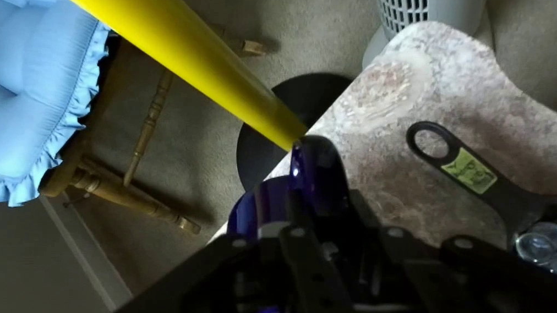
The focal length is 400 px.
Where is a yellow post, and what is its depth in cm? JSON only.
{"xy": [131, 0], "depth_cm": 32.3}
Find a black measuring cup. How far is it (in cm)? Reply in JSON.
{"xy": [524, 208], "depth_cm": 22.2}
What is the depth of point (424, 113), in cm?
28.8
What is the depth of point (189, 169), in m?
1.03
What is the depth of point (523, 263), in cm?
11.1
